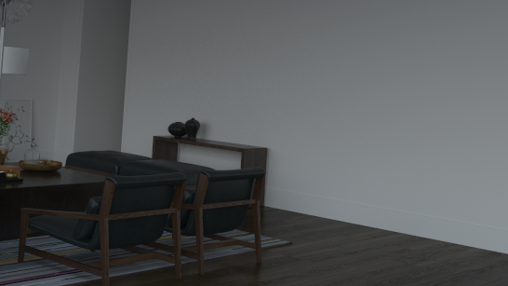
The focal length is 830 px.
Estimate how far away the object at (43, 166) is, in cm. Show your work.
Edge pixels: (19, 165), (62, 165)
Actual span ≈ 38.8 cm
Apparent span = 62 - 19 = 43 px
Distance = focal length × actual span / apparent span = 830 × 38.8 / 43 = 748.9 cm
